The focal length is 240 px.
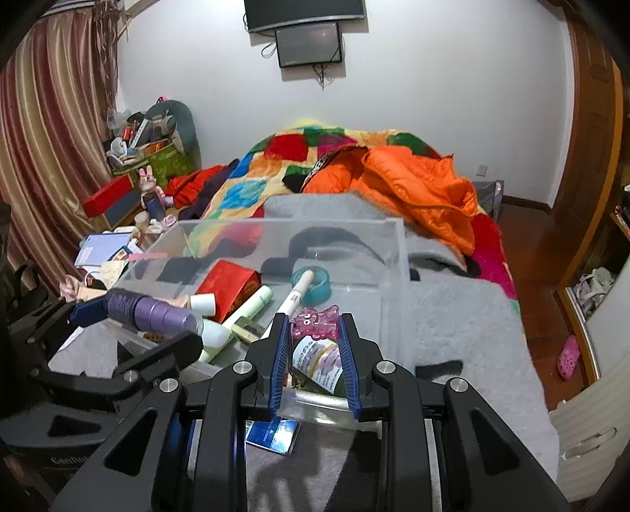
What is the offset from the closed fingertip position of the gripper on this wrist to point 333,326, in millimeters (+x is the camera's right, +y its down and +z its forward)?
(11, -2, -4)

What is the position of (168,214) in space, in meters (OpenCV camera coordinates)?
(-0.717, -0.240, 1.067)

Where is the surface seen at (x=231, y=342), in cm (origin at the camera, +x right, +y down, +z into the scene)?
(-7.4, 7.6, 21.1)

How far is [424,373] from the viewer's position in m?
0.16

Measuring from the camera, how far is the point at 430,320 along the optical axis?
19.8 centimetres

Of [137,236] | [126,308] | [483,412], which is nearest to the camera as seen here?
[483,412]

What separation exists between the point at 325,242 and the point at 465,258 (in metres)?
0.39

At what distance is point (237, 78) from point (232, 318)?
5.785ft

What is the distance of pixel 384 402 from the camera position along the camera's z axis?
0.06 meters

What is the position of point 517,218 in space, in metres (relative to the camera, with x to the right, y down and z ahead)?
(1.630, -0.336, 1.375)

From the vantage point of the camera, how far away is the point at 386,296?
22.1 cm

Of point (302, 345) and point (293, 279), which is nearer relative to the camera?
point (302, 345)

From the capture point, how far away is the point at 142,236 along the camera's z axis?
874 millimetres

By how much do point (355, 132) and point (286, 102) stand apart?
34.99 inches

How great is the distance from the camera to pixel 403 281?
0.14 metres

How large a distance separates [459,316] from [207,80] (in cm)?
197.2

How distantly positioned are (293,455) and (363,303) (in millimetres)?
153

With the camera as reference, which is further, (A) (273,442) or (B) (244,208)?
(B) (244,208)

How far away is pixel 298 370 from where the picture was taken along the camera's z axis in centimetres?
14.3

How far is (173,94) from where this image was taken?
1352mm

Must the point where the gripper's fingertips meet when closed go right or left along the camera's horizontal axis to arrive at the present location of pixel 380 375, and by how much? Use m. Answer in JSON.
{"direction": "right", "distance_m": 0.022}

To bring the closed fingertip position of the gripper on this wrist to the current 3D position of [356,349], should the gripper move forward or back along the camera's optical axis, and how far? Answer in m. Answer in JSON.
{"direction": "back", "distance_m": 0.041}

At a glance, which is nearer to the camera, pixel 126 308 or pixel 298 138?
pixel 126 308

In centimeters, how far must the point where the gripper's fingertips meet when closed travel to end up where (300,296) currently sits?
7.2

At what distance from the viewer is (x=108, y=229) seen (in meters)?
0.88

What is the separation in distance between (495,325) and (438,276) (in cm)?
9.1

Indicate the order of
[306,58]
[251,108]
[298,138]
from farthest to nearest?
1. [251,108]
2. [306,58]
3. [298,138]
